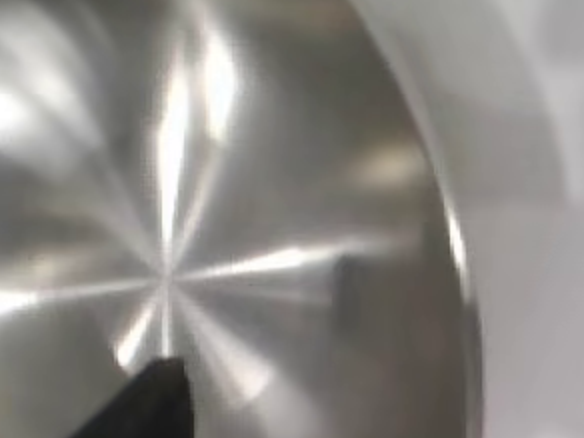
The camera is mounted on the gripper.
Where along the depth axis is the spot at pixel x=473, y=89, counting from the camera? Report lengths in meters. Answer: 0.27 meters from the camera.
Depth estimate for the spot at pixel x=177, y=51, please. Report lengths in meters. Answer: The spot at pixel x=177, y=51 sits about 0.28 meters away.
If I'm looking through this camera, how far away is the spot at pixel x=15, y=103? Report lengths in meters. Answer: It's about 0.30 meters away.
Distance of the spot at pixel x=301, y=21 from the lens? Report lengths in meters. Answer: Close to 0.26 meters.
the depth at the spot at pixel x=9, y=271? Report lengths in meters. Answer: Close to 0.31 meters.
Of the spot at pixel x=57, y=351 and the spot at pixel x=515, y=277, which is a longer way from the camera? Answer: The spot at pixel x=57, y=351 sits farther back.
